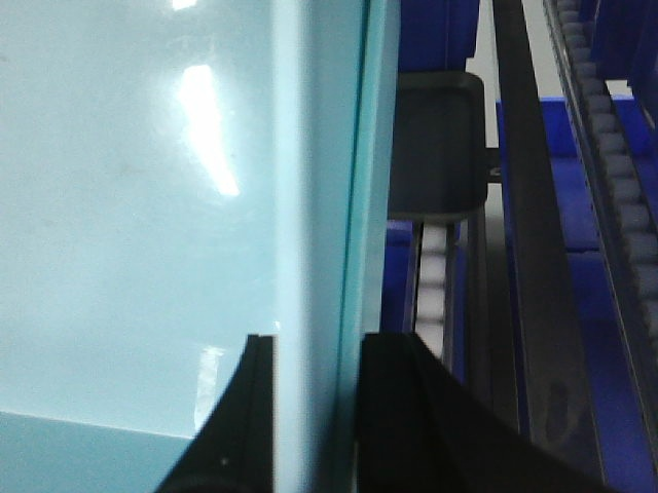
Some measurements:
* **larger camera distance the spot at <560, 429> or the spot at <222, 312>:** The spot at <560, 429>.
* **viewer distance to the spot at <334, 302>:** 9.5 centimeters.
* **the spot at <67, 264> distance from viewpoint:** 19.9 centimeters.
* **more distant of the spot at <542, 252> / the spot at <58, 97>:** The spot at <542, 252>.
* **the spot at <378, 241> depth from viewpoint:** 13.6 centimeters.
* **3D dist the spot at <334, 302> to the spot at <560, 429>:** 27.6 centimeters.
